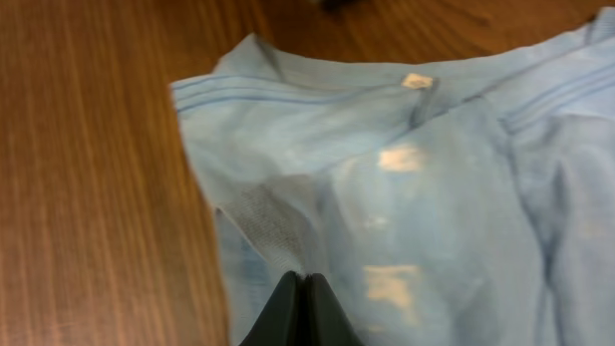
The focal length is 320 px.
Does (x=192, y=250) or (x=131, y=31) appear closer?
(x=192, y=250)

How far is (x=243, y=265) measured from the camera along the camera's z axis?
13.2cm

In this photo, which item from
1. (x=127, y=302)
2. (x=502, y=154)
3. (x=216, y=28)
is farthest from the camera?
(x=216, y=28)

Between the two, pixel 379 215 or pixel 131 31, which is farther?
pixel 131 31

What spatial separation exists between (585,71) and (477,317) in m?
0.128

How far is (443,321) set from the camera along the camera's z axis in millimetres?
129

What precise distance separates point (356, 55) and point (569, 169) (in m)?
0.112

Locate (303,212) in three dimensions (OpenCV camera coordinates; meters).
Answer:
(-0.002, 0.017, 0.135)

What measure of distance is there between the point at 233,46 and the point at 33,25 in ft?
0.333

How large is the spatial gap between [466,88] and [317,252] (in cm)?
11.2

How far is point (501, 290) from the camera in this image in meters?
0.128

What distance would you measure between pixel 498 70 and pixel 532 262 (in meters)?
0.099

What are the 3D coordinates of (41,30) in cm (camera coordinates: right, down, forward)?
(-13.5, -7.2, 16.0)

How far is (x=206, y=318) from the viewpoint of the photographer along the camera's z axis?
0.127 m

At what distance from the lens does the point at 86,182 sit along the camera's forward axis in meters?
0.140

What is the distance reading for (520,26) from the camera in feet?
0.611

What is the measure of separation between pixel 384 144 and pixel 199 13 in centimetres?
12.0

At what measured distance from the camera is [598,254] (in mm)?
134

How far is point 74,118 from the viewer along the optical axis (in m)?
0.148

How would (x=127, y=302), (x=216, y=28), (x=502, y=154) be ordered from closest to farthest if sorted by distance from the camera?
(x=127, y=302) < (x=502, y=154) < (x=216, y=28)

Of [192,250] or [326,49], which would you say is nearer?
[192,250]

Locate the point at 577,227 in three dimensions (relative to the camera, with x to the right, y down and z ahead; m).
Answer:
(0.114, 0.023, 0.137)

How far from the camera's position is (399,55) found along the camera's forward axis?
17.4 cm
